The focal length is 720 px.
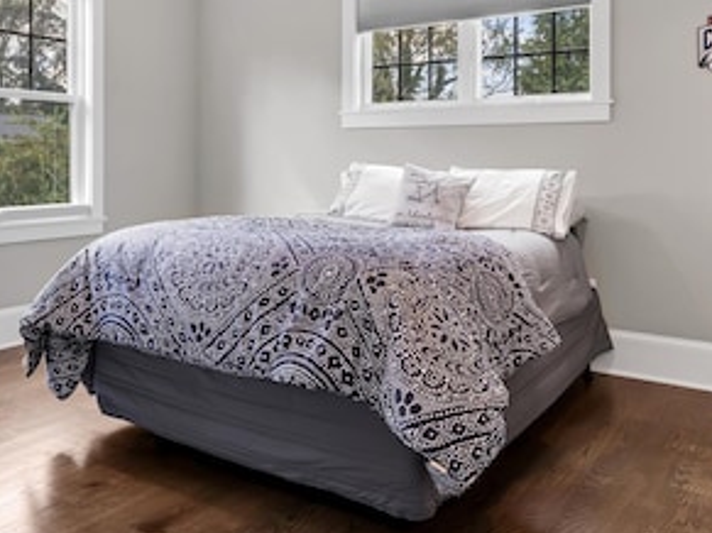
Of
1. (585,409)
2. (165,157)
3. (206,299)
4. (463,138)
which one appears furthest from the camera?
(165,157)

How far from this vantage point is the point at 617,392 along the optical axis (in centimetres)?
355

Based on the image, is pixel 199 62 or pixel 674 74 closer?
pixel 674 74

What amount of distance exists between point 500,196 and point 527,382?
3.64ft

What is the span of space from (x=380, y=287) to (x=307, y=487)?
2.59 ft

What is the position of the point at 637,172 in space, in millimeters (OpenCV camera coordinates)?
(1388, -485, 3627)

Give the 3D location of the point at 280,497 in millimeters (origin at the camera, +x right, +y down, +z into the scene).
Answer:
(-254, 731, 2430)

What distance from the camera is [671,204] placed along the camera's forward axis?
11.7 ft

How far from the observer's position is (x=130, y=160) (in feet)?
15.5

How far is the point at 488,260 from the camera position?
2558 mm

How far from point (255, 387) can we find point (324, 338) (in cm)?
37

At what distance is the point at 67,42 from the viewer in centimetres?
429

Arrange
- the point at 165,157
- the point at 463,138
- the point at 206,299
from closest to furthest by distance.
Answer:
the point at 206,299 → the point at 463,138 → the point at 165,157

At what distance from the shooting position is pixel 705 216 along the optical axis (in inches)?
137

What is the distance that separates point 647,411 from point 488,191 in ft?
3.88

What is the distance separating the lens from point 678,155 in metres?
3.51

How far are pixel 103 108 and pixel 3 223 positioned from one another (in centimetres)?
99

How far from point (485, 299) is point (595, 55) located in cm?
189

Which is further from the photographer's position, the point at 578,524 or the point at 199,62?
the point at 199,62

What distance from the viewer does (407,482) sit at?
7.01ft

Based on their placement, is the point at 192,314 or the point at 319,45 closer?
the point at 192,314

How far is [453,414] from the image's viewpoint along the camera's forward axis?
2.01 meters

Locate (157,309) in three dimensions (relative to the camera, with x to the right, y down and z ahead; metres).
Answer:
(-0.71, 0.14, 2.55)
